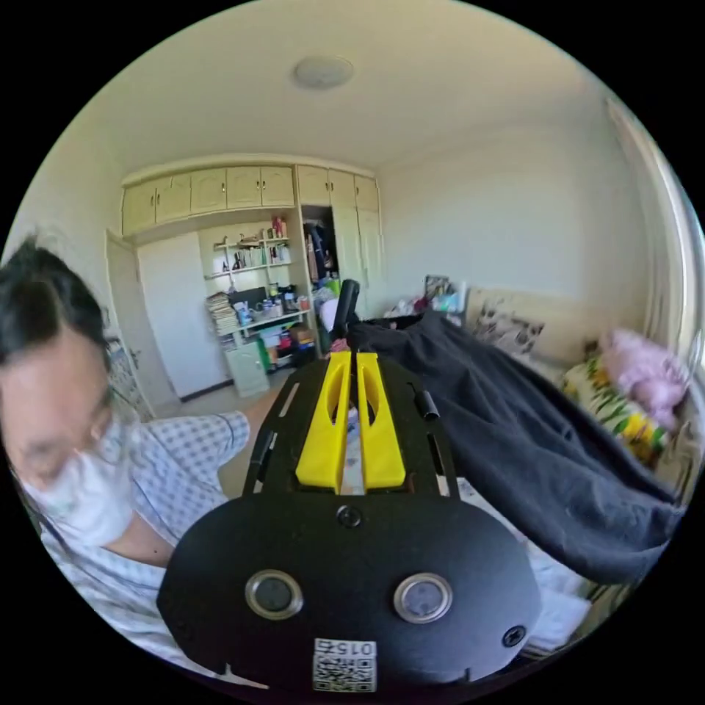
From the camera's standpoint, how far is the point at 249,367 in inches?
85.40

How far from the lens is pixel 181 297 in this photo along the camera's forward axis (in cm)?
188.3

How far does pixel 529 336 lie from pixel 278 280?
2798 mm

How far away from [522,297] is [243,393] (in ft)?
10.058

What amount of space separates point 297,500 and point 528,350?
1.970 metres

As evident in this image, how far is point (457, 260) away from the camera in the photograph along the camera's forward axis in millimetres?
1922

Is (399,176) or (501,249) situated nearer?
(501,249)

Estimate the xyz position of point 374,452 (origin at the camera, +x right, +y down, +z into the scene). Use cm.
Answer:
(0.7, 3.2, 6.7)

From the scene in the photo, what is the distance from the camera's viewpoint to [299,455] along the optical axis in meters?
0.065

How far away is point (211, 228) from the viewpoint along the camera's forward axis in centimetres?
181.1

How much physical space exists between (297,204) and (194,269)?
1407 mm

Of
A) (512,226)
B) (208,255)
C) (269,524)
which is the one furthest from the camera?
(208,255)

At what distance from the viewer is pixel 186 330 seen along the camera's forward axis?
2.032 m

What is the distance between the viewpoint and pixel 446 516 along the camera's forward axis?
43mm

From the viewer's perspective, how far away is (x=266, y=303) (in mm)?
2219

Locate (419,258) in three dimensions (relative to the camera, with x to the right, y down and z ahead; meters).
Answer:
(0.803, -1.205, 2.285)

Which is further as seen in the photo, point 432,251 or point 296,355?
point 296,355

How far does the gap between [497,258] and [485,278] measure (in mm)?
242

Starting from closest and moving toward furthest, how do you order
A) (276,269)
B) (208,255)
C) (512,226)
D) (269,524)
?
1. (269,524)
2. (512,226)
3. (208,255)
4. (276,269)

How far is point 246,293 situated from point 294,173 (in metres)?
1.504

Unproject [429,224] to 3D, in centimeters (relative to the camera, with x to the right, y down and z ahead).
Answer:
(87.2, -153.2, 201.7)

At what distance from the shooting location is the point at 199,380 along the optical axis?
7.534ft
